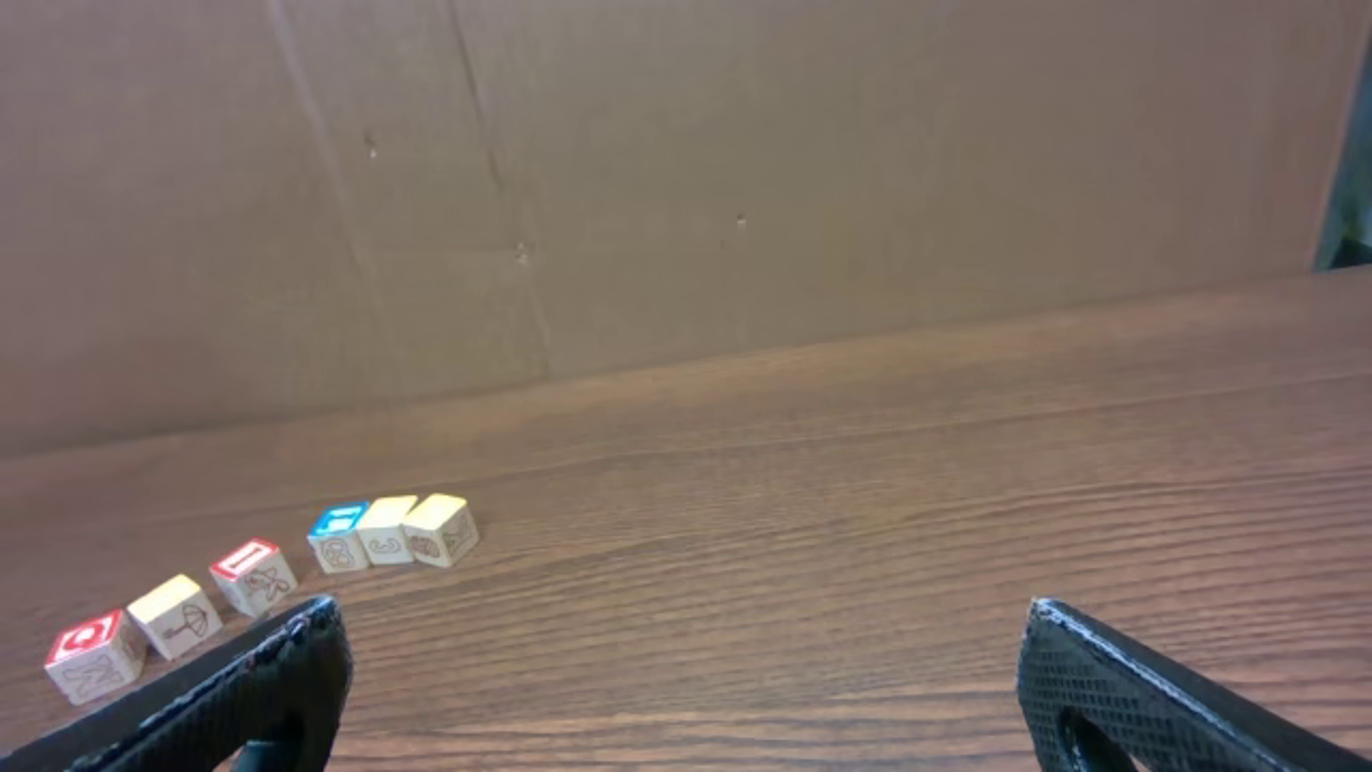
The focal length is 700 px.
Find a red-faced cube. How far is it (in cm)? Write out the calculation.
Location: (97, 655)
Opposite edges: (83, 625), (110, 690)
Span in the image = √((110 - 83)² + (690 - 625)²) = 70 px
True span ≈ 3.8 cm
Depth = focal length × true span / span in the image = 700 × 3.8 / 70 = 38.0 cm
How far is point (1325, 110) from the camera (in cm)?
50.9
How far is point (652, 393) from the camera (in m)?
0.587
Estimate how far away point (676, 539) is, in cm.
40.9
